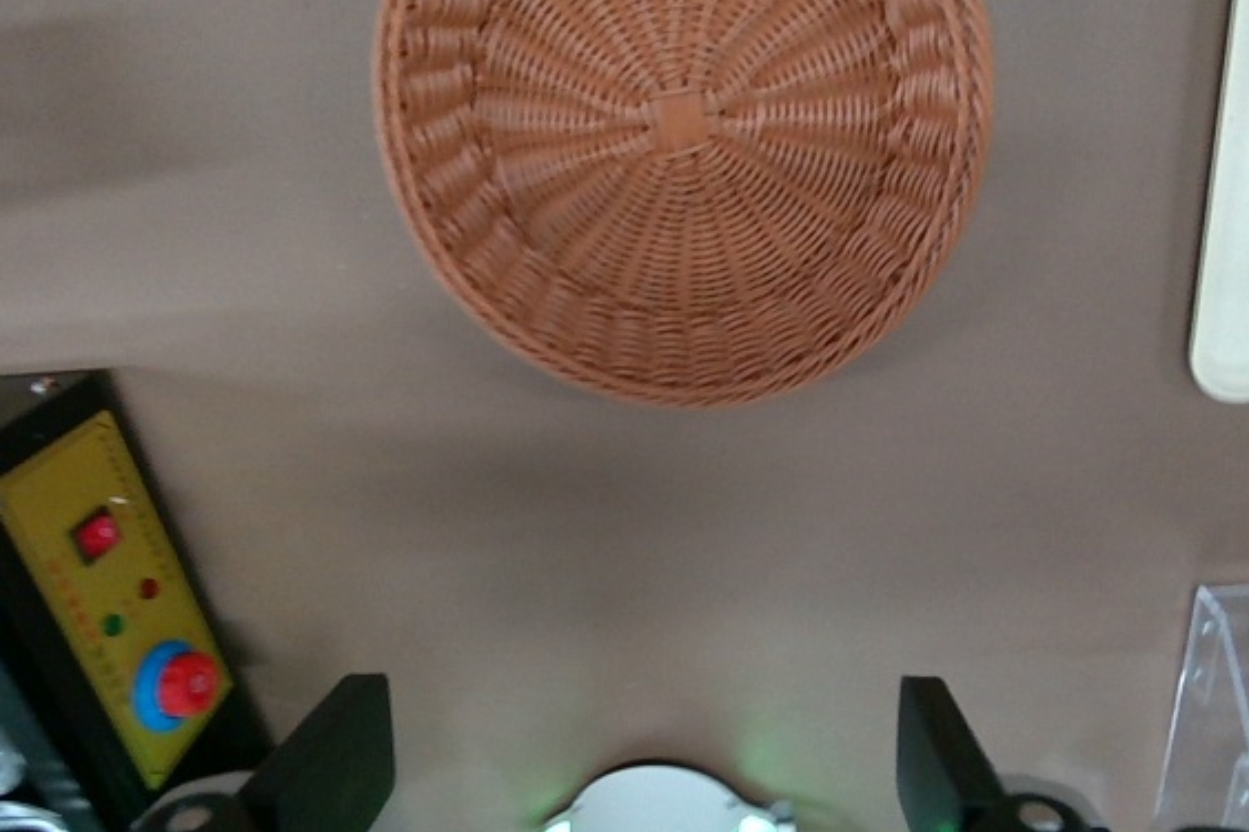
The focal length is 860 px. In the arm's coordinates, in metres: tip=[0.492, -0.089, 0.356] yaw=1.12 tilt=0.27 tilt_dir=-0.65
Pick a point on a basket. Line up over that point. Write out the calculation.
Basket: pixel (682, 114)
Going straight down, the gripper lands at: (723, 246)
Gap right in the picture ≈ -0.021 m
Gap up in the picture ≈ 0.070 m
Picture right, in the arm's axes = (cos(yaw), sin(yaw)) = (cos(1.12), sin(1.12)) = (0.436, 0.900)
Picture up, in the arm's axes = (-sin(yaw), cos(yaw)) = (-0.900, 0.436)
Move = gap right × picture right + gap up × picture up = -0.021 × (0.436, 0.900) + 0.070 × (-0.900, 0.436) = (-0.072, 0.012) m
Target = tip + move = (0.492, -0.089) + (-0.072, 0.012) = (0.420, -0.077) m
Distance to move = √((-0.072)² + 0.012²) = 0.073 m
Lined up to begin with (within 0.02 m)? 0.073 ≥ 0.02, so no
